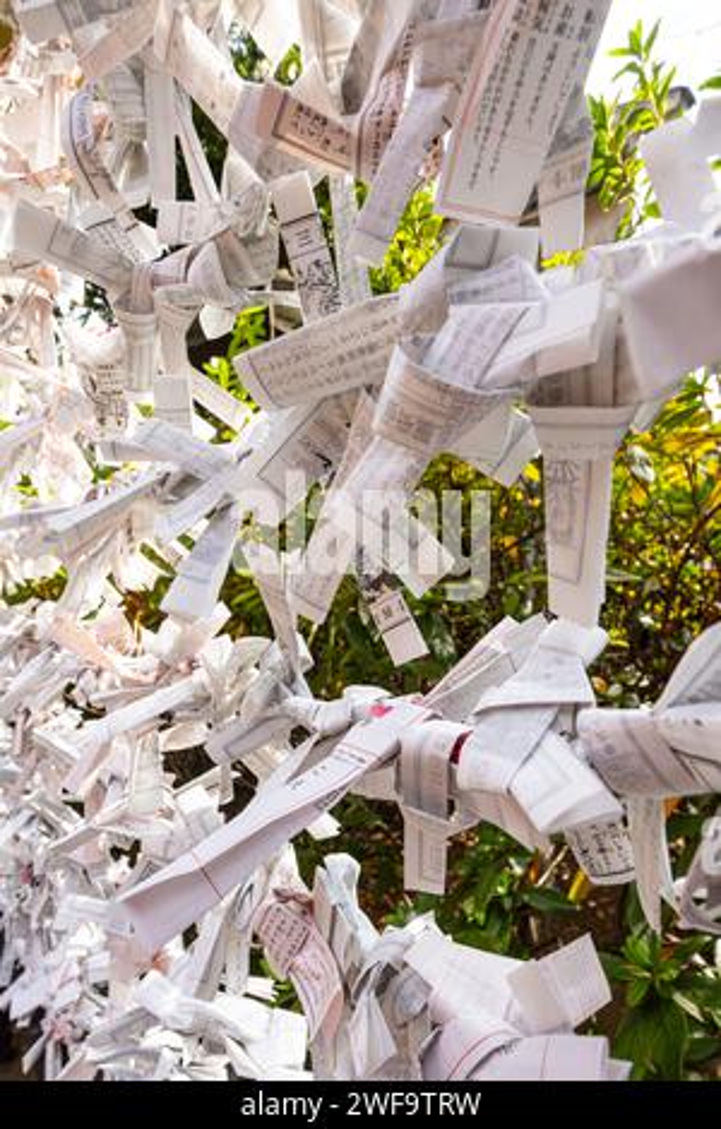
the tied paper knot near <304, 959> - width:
0.9 inches
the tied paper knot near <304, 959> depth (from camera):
24.3 inches
